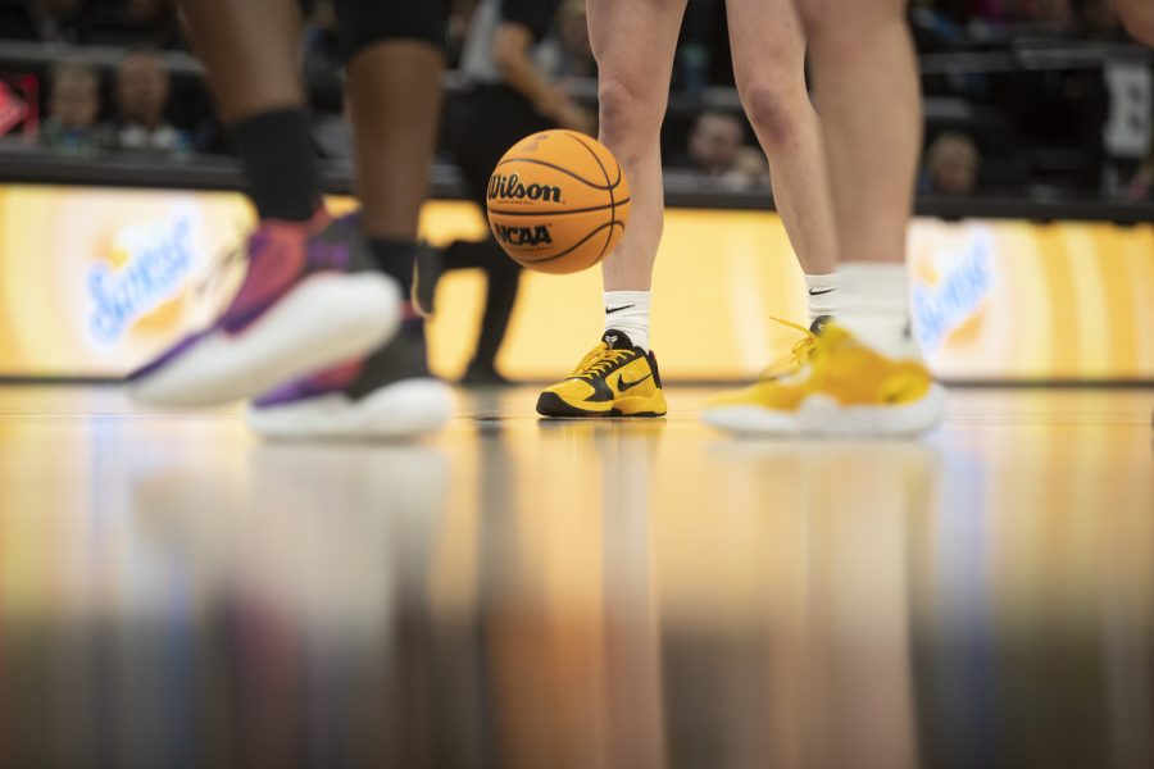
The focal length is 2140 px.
Prompt: Determine the distance from the basketball @ <558, 201> to the purple and white sneaker @ <280, 319>.
Options: 5 ft | 4 ft
Response: 4 ft

Prompt: Identify the one closer to the camera: the point at <248, 308> or the basketball @ <558, 201>.
Options: the point at <248, 308> | the basketball @ <558, 201>
Response: the point at <248, 308>

Prompt: Depth estimate for the purple and white sneaker @ <280, 319>, please.
Options: 7 ft | 4 ft | 15 ft | 30 ft
Response: 7 ft

Prompt: What is the direct line distance between the point at <248, 308> and the yellow nike sneaker @ <835, 394>?
Options: 1 ft | 2 ft
Response: 2 ft

Prompt: Checking: how far is the point at <819, 286> from my camera right now?
Options: 11 ft | 6 ft | 21 ft | 3 ft
Response: 11 ft

Prompt: Estimate how far from the lens the yellow nike sneaker @ <835, 394> is.
Options: 12 ft | 17 ft | 8 ft | 24 ft
Response: 8 ft

